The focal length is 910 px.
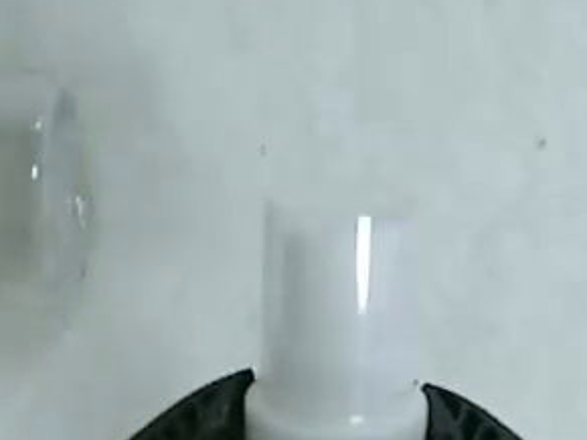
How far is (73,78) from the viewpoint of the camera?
18.3 centimetres

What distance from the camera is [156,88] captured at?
0.183 metres

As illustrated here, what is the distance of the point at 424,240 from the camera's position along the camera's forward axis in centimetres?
18.7

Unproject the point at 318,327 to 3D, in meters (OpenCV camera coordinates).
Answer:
(0.003, 0.014, 0.122)

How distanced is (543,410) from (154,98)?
103 millimetres

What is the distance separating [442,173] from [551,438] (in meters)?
0.063

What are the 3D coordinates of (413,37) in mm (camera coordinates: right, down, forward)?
(24, -36, 184)

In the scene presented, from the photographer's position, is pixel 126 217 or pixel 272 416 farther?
pixel 126 217

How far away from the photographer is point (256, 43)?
0.183m

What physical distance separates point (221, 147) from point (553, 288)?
75 millimetres

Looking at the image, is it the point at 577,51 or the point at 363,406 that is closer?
the point at 363,406

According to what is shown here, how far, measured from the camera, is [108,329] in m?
0.187

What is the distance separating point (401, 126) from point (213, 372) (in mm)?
63

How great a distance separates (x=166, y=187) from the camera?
18.5 centimetres

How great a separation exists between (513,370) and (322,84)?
7.2cm

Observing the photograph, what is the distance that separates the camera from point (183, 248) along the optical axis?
0.186m

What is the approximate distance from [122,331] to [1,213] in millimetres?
32

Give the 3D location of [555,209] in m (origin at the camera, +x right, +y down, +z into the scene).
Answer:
(0.055, -0.002, 0.188)

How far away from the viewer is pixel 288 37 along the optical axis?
0.601 feet

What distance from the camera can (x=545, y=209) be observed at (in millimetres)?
188

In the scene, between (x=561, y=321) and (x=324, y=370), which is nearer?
(x=324, y=370)
